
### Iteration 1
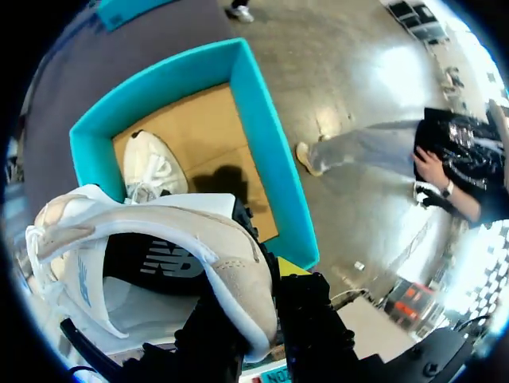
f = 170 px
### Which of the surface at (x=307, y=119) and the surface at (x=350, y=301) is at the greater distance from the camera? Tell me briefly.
My answer is the surface at (x=350, y=301).


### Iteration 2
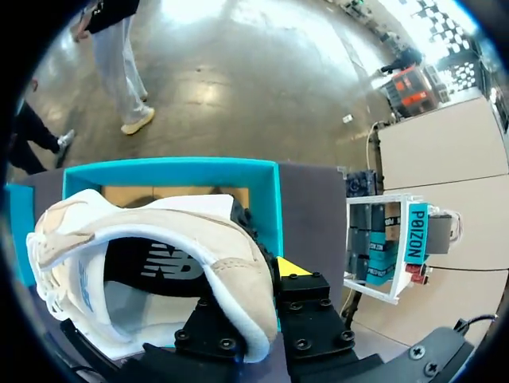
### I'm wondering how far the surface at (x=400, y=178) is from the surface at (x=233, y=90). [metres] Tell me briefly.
It's about 1.99 m.


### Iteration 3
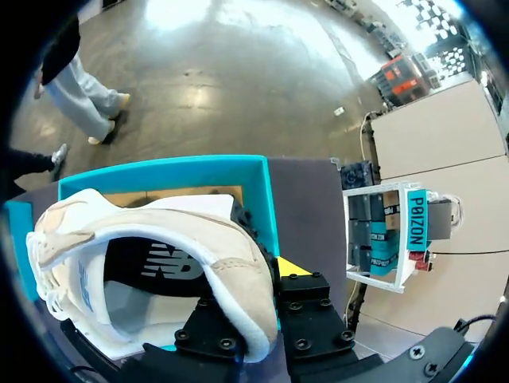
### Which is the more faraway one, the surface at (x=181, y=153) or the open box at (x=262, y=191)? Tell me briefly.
My answer is the surface at (x=181, y=153).

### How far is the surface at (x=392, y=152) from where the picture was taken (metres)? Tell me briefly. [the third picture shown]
Maybe 1.53 m.

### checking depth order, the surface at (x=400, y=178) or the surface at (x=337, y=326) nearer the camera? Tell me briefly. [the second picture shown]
The surface at (x=337, y=326) is closer.

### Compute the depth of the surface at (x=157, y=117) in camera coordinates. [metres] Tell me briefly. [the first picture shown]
It's 0.25 m away.

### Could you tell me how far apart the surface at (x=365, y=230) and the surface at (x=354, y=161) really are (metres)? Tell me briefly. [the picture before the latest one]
About 0.85 m apart.

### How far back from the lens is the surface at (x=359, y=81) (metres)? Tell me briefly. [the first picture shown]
I'd say 1.25 m.

